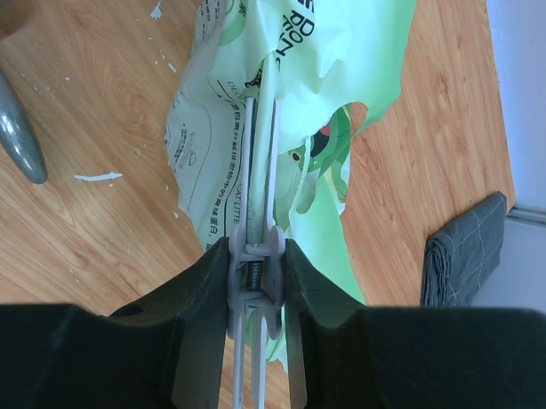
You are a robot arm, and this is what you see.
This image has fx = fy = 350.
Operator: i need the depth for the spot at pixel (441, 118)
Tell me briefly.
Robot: Its depth is about 520 millimetres.
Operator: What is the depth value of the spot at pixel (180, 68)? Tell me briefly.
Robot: It's about 288 millimetres away.
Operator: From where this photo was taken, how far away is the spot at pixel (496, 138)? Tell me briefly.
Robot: 632 millimetres or so.
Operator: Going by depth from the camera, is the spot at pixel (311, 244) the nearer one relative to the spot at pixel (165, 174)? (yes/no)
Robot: Yes.
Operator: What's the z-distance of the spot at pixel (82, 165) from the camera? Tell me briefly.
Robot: Close to 261 millimetres.
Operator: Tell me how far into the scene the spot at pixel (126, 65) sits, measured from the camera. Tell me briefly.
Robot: Estimated at 265 millimetres.
